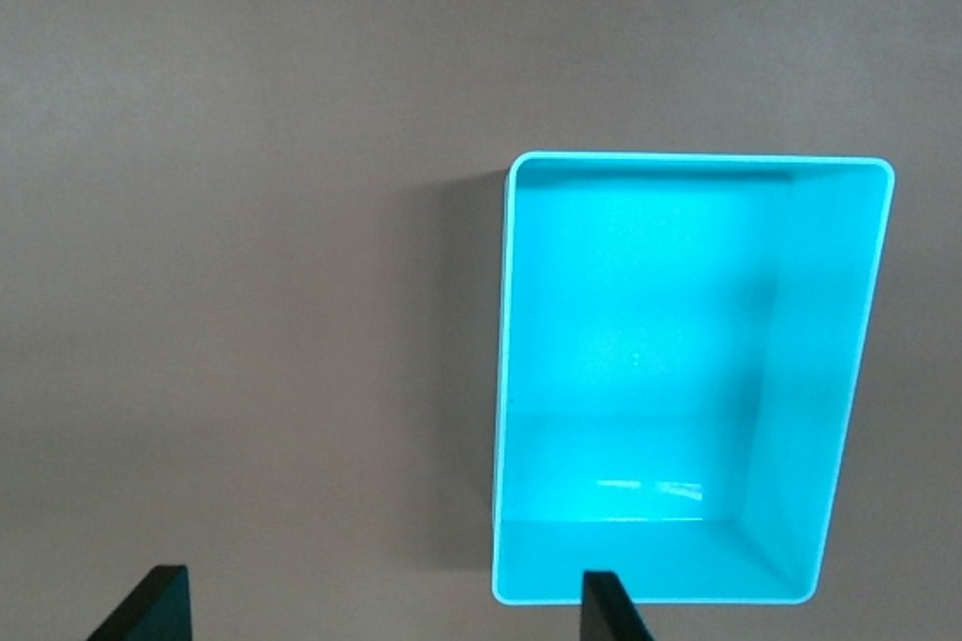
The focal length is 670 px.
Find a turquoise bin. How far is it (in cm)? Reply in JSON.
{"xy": [686, 294], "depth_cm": 52.8}
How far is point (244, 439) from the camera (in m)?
0.56
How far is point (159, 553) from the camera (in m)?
0.59
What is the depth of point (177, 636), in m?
0.14
